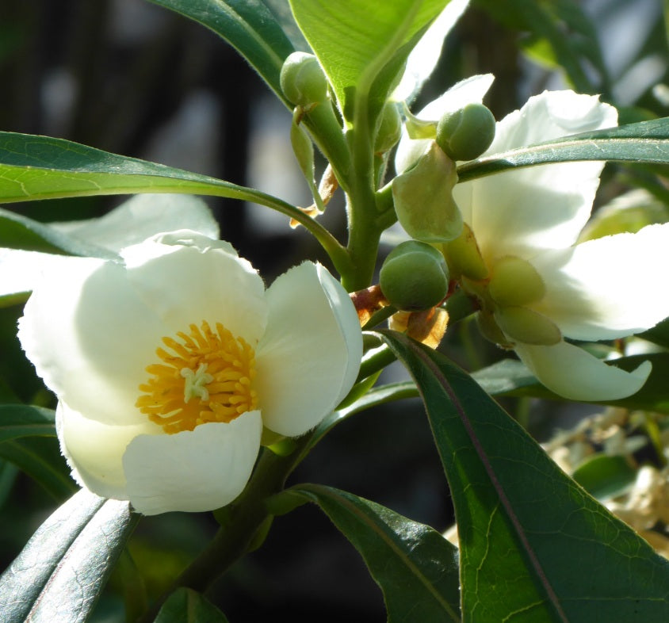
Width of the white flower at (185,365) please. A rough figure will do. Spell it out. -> seven centimetres
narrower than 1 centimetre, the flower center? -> no
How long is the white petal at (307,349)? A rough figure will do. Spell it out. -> three centimetres
